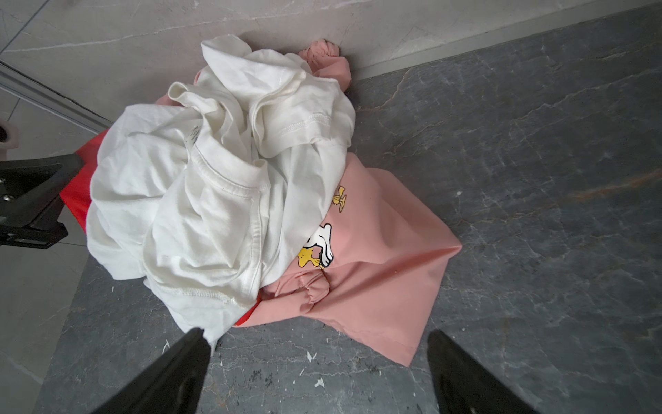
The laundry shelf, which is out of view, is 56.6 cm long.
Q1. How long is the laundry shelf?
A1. The laundry shelf is 56.6 cm long.

Q2. What is the direct line distance between the spot at pixel x=167, y=341 and the crumpled white garment at x=214, y=179?
A2. 28.0 centimeters

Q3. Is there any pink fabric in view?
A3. Yes, there is.

Q4. Camera-to-crumpled white garment at x=214, y=179 range?
A4. 19.8 centimeters

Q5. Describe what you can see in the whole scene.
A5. A heap of white, pink and red fabric lies on a dark grey, marble-patterned floor beside a paler tiled surface. The pink fabric has a small cartoon print in white and yellow. A black object reaches in from the left edge next to the red part, and two dark blurry shapes show at the bottom edge.

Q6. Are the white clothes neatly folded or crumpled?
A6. The white clothes are crumpled in a loose heap.

